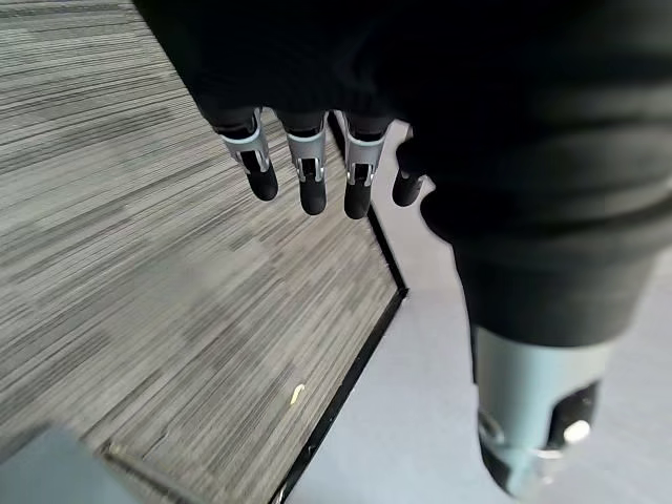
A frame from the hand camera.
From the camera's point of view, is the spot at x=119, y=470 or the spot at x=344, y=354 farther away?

The spot at x=344, y=354.

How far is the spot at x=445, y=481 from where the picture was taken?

25.4 inches.

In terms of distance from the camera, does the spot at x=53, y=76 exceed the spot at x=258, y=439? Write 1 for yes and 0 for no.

0

